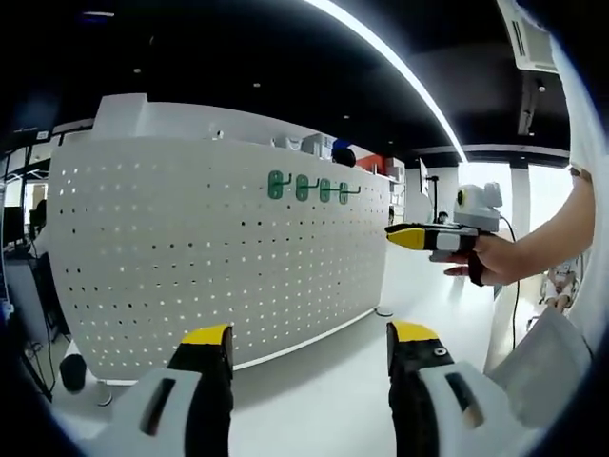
Of the spot at (347, 367) and the spot at (396, 372), the one in front from the camera's view is the spot at (396, 372).
Looking through the camera, the spot at (447, 292) is about 60 centimeters away.
Of the spot at (160, 342) and the spot at (347, 268), the lower depth value goes to the spot at (160, 342).
Between the spot at (278, 371) and the spot at (354, 274), the greater distance from the camera belongs to the spot at (354, 274).
The spot at (447, 292) and the spot at (347, 268) are 50 centimeters apart.
The vector from the spot at (347, 367) to the spot at (354, 274) has a length of 21 centimeters.
